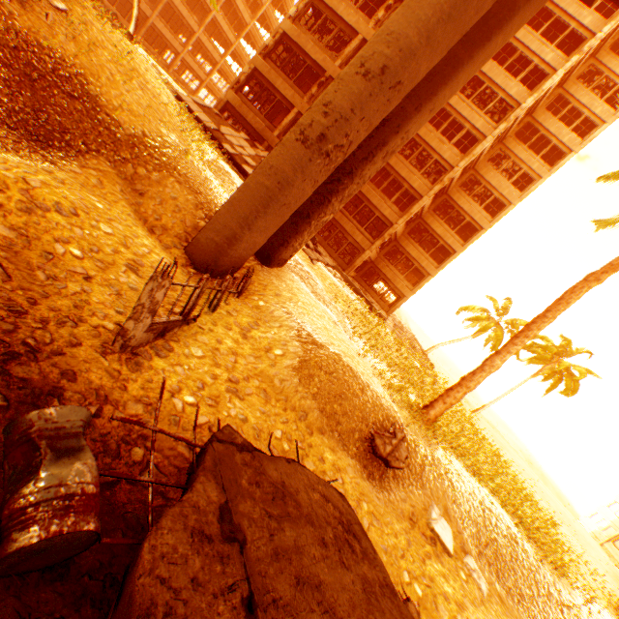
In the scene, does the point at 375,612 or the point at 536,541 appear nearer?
the point at 375,612

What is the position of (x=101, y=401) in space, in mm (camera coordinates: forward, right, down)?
(3760, -2532, 1122)

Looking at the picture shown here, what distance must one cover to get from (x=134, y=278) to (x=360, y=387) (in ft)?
19.8

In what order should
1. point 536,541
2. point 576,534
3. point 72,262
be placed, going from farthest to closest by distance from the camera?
1. point 576,534
2. point 536,541
3. point 72,262

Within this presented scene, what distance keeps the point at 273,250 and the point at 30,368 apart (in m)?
8.39

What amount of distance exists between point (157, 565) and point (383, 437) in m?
6.52

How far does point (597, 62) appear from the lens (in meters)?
25.4

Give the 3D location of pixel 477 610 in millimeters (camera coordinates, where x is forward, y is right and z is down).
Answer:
(6336, 3435, 6168)

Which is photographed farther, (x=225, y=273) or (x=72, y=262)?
(x=225, y=273)

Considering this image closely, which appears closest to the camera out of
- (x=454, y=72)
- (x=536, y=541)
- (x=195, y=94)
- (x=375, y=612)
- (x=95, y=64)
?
(x=375, y=612)

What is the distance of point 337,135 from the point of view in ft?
25.1

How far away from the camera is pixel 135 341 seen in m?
4.78

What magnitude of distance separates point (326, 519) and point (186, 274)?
6.61 meters

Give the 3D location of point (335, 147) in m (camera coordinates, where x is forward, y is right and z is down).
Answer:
(7.87, 0.65, -4.12)

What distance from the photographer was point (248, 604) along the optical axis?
2.40 metres

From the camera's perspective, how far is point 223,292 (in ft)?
25.2

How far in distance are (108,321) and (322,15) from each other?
2854 centimetres

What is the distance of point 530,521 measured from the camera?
12.2 meters

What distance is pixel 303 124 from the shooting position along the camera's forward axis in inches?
303

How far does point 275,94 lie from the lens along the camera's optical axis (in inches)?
876

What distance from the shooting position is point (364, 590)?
3.41 m

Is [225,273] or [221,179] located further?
[221,179]

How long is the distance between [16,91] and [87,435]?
318 inches
